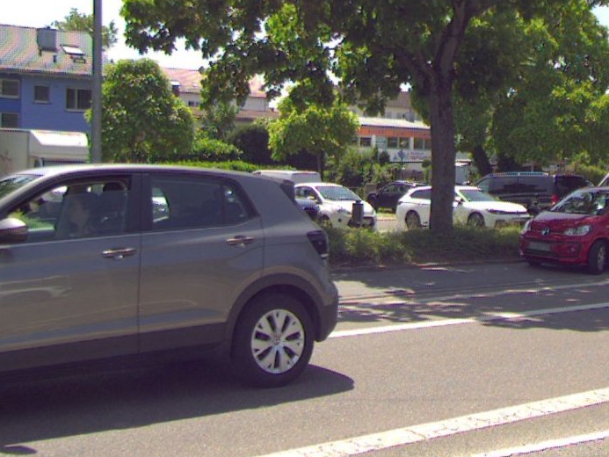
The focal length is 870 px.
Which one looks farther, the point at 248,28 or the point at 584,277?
the point at 248,28

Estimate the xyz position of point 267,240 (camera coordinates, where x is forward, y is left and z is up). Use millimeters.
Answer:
(6288, 265, -78)

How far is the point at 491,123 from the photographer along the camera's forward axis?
47354 millimetres

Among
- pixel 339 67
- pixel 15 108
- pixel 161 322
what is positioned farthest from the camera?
pixel 15 108

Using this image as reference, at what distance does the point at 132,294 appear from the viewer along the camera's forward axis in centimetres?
562

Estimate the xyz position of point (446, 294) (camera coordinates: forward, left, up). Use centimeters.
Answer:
(1130, -187, -84)

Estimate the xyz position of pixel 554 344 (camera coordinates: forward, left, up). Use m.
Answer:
(7.58, -2.20, -0.98)

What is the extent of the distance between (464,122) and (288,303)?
4159cm

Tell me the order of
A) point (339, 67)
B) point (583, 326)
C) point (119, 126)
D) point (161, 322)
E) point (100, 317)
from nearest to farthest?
point (100, 317) → point (161, 322) → point (583, 326) → point (339, 67) → point (119, 126)

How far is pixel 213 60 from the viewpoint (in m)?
20.0

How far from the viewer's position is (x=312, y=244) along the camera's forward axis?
21.2 ft

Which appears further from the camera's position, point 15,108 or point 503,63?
point 15,108

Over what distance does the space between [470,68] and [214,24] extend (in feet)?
21.6

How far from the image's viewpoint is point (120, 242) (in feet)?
18.6

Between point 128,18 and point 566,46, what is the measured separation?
4139 cm

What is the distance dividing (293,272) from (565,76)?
43.2 meters

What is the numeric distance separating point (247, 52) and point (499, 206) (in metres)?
11.1

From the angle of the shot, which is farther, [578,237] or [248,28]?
[248,28]

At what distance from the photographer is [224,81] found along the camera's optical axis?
20.6 m

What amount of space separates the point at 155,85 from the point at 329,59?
21735mm

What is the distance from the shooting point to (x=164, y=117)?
1511 inches

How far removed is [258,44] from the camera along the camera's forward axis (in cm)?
1781

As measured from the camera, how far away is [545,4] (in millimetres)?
20026
